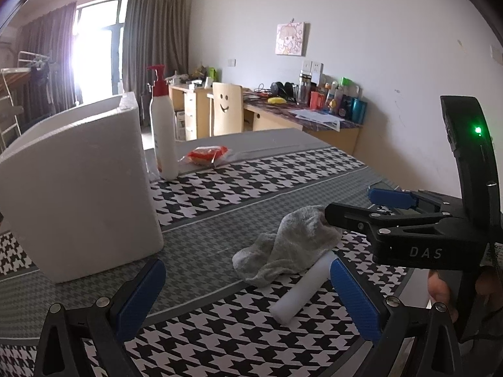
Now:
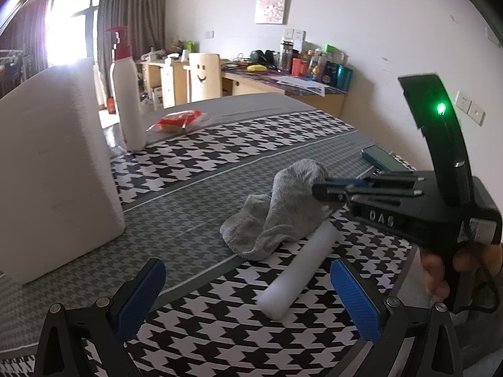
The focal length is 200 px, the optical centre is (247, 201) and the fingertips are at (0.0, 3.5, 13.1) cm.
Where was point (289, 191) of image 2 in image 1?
[291, 233]
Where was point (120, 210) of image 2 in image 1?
[160, 230]
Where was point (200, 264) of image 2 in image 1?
[217, 283]
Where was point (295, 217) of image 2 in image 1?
[295, 254]
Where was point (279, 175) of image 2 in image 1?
[284, 219]
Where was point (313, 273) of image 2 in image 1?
[314, 292]
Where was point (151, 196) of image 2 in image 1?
[185, 222]
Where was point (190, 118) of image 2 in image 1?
[218, 153]
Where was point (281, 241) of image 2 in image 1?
[280, 272]
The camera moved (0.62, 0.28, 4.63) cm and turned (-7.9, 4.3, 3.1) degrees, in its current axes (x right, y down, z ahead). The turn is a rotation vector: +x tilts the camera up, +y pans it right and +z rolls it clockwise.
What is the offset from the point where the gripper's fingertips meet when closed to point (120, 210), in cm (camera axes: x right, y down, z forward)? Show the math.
Match in image 1: (160, 230)
Lens distortion: too large to triangulate
Depth by eye ≈ 16.0 cm
Right of the camera ≈ -11.9 cm
Down from the camera ≈ 0.9 cm
From the fingertips = (right, down, depth) − fingertips = (-11.9, 0.9, 16.0) − (0.0, 3.5, 13.1) = (-11.9, -2.6, 2.9) cm
Between the fingers? no
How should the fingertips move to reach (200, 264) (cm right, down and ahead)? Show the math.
Match in image 1: (217, 283)
Lens distortion: too large to triangulate
Depth by eye ≈ 15.6 cm
Right of the camera ≈ -3.9 cm
Down from the camera ≈ 5.2 cm
From the fingertips = (right, down, depth) − fingertips = (-3.9, 5.2, 15.6) − (0.0, 3.5, 13.1) = (-3.9, 1.7, 2.5) cm
Between the fingers? no
